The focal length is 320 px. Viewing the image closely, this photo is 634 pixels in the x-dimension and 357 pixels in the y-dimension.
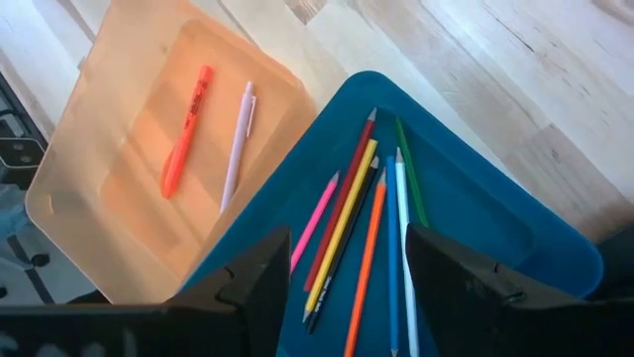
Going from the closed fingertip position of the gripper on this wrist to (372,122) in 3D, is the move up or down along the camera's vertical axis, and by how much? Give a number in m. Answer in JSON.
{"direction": "up", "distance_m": 0.067}

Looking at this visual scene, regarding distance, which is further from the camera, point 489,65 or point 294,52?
point 294,52

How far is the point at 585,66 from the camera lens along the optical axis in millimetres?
226

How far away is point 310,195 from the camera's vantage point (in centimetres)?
28.9

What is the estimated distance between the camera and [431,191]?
25.9 cm

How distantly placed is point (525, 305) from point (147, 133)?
0.368 metres

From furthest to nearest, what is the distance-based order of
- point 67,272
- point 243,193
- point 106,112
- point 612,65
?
point 67,272 → point 106,112 → point 243,193 → point 612,65

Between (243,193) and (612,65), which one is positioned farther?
(243,193)

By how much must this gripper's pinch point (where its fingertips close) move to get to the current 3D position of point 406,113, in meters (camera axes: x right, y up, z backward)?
(0.056, 0.068, -0.130)

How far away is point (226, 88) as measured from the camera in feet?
1.021

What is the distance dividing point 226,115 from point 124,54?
0.476 ft

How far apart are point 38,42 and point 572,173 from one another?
564 mm

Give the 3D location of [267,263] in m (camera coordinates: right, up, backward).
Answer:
(-0.011, -0.019, -0.075)

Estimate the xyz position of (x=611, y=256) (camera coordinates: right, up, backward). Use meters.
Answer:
(0.197, -0.051, -0.213)

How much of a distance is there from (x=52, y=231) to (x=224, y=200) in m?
0.162

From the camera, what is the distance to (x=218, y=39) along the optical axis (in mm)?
311

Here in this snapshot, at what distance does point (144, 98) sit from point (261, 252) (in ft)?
1.073

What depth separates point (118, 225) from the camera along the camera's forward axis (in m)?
0.362

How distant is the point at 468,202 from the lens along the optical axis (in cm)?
25.2

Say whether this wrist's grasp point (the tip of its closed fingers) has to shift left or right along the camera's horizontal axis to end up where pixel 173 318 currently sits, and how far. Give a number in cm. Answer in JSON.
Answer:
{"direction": "left", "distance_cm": 2.7}

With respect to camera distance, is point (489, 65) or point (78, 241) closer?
point (489, 65)

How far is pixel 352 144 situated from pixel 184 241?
20.3cm

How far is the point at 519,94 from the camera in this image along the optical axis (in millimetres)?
239

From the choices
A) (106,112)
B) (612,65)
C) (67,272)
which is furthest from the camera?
(67,272)

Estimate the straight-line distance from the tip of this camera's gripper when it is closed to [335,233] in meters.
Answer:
0.170

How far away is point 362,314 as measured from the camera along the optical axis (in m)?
0.279

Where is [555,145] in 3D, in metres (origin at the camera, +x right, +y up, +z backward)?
(0.176, 0.026, -0.234)
